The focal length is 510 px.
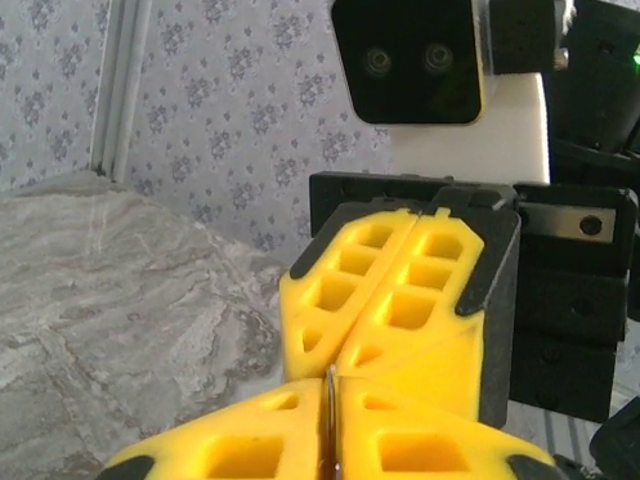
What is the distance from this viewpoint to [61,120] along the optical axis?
73.9 cm

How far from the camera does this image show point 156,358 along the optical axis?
19.21 inches

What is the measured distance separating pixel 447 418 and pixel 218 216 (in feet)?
2.576

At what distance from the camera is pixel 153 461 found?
64 mm

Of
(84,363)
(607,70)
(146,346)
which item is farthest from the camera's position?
(146,346)

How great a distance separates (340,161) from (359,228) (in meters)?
0.607

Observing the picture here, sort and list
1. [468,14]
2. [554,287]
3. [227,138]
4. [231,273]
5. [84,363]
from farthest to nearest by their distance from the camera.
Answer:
1. [227,138]
2. [231,273]
3. [84,363]
4. [554,287]
5. [468,14]

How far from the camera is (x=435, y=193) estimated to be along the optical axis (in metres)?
0.157

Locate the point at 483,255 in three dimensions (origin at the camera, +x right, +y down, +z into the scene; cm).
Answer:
(3.9, 0.4, 12.0)

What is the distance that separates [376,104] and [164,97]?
0.716m

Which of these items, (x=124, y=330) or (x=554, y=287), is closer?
(x=554, y=287)

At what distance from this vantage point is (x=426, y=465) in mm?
74

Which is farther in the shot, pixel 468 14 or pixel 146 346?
pixel 146 346

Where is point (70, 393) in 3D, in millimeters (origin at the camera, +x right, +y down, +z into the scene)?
(-208, 128, 425)

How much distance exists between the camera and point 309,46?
69.5cm

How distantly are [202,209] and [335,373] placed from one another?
0.767 metres

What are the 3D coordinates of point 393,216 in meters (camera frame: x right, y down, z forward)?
(0.020, -0.007, 0.141)

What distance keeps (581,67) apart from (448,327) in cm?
14.0

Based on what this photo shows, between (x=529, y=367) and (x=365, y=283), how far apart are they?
0.070 meters

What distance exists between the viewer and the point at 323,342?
109 mm

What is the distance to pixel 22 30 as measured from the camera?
0.615 meters

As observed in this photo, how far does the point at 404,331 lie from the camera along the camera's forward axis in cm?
10.7

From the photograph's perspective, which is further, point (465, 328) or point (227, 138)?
point (227, 138)
